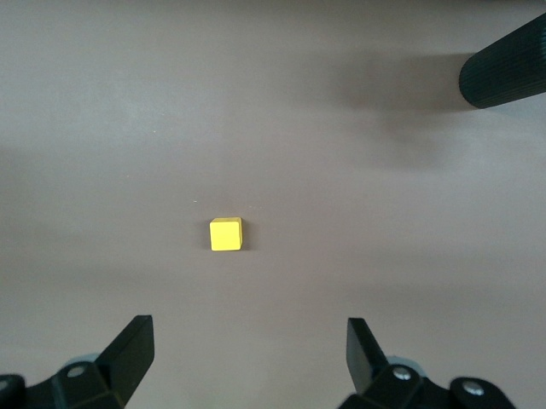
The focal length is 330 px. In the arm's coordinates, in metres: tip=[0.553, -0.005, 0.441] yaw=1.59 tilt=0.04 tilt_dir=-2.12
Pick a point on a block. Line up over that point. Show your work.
Block: at (226, 229)
Spot straight below the gripper: (274, 215)
Error right in the image: about -0.079 m
Error up in the image: about -0.016 m
Image right, in the arm's axes = (cos(yaw), sin(yaw)) = (cos(1.59), sin(1.59)) = (-0.019, 1.000)
Image up, in the arm's axes = (-sin(yaw), cos(yaw)) = (-1.000, -0.019)
Move = error right * image right + error up * image up = -0.079 * (-0.019, 1.000) + (-0.016) * (-1.000, -0.019) = (0.018, -0.079) m
New position = tip + move = (0.553, -0.005) + (0.018, -0.079) = (0.571, -0.084) m
Distance to move = sqrt(0.018^2 + (-0.079)^2) = 0.081 m
Lined up before moving (within 0.02 m)? 0.081 >= 0.02, so no
